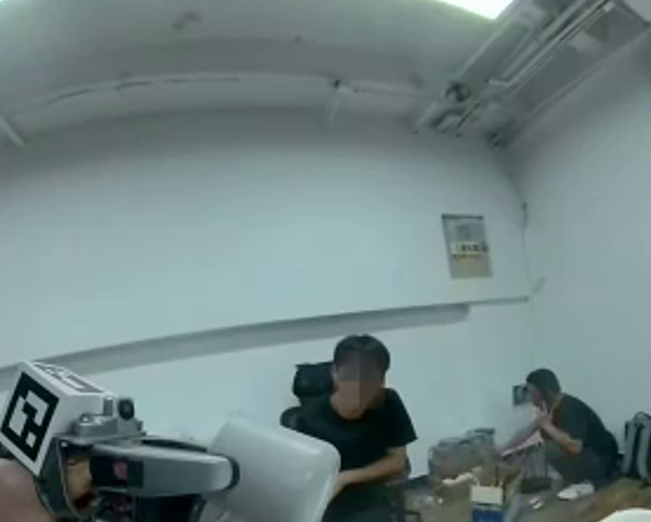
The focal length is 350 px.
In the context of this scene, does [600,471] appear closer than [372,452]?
No

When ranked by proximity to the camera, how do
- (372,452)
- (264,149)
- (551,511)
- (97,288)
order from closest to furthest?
(372,452)
(551,511)
(97,288)
(264,149)

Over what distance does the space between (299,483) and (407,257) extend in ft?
8.771

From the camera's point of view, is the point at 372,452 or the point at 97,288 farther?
the point at 97,288

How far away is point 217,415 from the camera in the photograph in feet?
7.389

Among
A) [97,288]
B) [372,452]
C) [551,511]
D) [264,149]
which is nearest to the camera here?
[372,452]

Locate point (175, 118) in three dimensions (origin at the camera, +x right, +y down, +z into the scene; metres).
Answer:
(-1.117, -1.090, 2.730)

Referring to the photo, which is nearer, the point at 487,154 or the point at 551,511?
the point at 551,511

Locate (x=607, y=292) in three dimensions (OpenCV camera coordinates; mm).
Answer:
(2102, 108, 2226)

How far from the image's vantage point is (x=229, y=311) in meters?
2.419

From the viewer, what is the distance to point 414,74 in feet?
9.012

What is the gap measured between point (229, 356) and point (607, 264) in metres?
2.854

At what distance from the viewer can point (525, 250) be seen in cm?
307.3

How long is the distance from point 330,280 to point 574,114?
2.415m

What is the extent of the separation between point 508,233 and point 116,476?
3.408 metres

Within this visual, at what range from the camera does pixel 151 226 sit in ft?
8.150

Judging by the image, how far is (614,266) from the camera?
7.185 ft

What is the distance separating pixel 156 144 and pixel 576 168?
3189 mm

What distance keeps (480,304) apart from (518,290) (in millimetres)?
433

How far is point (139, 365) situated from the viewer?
2267 millimetres

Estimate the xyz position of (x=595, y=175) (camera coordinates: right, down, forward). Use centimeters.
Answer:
(201.6, -80.2, 239.2)

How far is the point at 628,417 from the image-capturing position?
1871 millimetres

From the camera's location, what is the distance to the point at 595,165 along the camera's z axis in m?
2.397
